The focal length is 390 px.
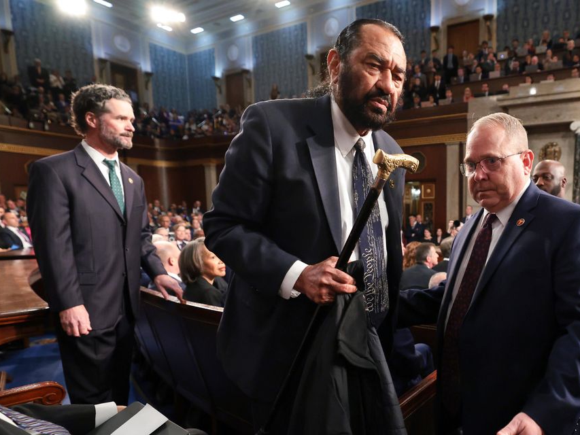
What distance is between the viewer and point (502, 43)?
13219 millimetres

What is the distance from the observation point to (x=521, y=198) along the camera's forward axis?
1.31 metres

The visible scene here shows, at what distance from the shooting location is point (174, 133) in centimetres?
1634

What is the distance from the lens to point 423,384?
159 cm

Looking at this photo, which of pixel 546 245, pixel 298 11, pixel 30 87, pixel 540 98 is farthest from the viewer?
pixel 298 11

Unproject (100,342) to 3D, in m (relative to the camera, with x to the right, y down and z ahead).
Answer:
(-0.87, 0.58, 1.83)

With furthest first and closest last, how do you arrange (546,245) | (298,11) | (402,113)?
(298,11)
(402,113)
(546,245)

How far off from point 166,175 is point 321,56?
797 cm

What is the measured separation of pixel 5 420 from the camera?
767 millimetres

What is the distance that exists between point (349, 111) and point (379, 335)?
77 cm

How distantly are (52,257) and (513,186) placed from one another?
6.04ft

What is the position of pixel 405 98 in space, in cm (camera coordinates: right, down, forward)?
(351, -362, 1176)

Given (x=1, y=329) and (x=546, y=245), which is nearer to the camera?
(x=546, y=245)

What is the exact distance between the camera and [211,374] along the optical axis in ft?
7.03

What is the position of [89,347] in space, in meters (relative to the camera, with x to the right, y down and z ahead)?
(-0.90, 0.59, 1.79)

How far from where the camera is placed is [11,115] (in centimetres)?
1130

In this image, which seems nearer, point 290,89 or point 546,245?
point 546,245

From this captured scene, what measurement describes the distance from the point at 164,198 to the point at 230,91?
6401 mm

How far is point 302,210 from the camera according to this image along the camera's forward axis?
1.11 m

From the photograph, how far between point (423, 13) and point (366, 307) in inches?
632

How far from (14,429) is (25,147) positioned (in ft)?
43.0

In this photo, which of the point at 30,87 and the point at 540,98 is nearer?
the point at 540,98

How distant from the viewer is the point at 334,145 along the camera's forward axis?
1.18 metres
